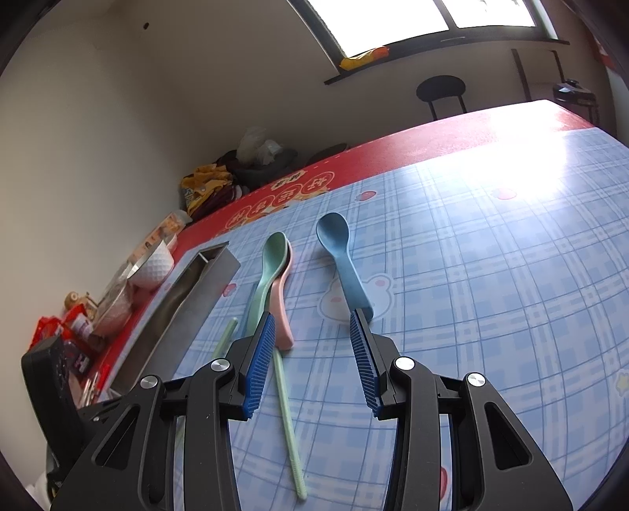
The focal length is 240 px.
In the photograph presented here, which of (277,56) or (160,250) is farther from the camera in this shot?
(277,56)

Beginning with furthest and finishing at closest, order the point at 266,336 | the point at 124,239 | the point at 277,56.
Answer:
the point at 277,56 → the point at 124,239 → the point at 266,336

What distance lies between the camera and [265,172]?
1.050 metres

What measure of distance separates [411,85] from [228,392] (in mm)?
1279

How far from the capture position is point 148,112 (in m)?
0.884

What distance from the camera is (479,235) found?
16.8 centimetres

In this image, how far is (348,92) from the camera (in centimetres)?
96.4

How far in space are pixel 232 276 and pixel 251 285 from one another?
5.6 cm

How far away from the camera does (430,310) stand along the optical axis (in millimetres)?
151

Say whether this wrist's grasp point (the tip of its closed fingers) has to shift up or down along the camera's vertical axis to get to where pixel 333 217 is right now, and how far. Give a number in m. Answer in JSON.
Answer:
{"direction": "up", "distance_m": 0.085}

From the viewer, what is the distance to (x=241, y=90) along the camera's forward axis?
104.4 cm

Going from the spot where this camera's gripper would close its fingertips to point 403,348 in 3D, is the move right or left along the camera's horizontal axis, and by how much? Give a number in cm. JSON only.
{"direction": "right", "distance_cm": 6.0}

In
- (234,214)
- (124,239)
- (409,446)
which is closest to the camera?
(409,446)

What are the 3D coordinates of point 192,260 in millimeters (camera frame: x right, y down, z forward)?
(-193, -1, 369)

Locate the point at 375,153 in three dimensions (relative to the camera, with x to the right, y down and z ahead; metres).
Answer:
(0.123, -0.204, 0.418)

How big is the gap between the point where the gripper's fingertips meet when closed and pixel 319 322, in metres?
0.069

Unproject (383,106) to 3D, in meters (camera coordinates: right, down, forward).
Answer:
(0.356, -0.751, 0.966)

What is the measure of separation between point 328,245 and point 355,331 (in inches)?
6.03

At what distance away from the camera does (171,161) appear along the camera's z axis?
3.347 feet

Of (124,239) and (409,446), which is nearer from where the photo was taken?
(409,446)

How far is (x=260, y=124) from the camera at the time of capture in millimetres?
1167

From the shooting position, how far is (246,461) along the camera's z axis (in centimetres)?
12.5

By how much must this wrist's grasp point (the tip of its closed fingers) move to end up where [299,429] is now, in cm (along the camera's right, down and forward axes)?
(-0.8, 7.4, 0.3)

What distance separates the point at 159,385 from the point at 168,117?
1.458 m

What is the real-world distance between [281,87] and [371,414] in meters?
1.337

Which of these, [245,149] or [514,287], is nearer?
[514,287]

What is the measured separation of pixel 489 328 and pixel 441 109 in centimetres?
117.7
